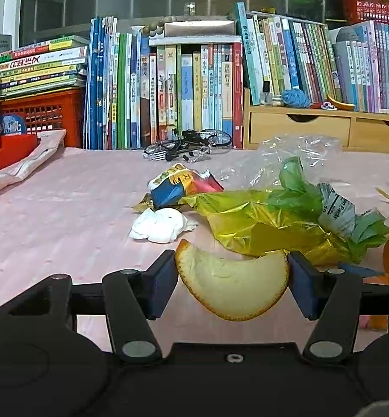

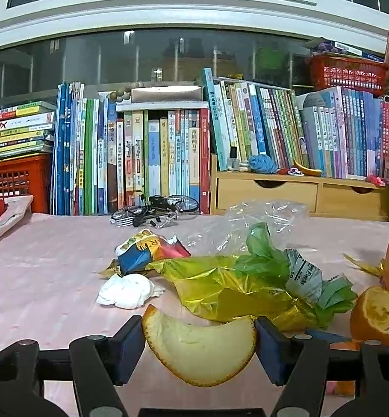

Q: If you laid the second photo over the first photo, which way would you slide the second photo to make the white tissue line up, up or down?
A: up
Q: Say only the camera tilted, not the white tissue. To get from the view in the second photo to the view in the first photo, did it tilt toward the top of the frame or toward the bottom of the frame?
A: toward the bottom of the frame
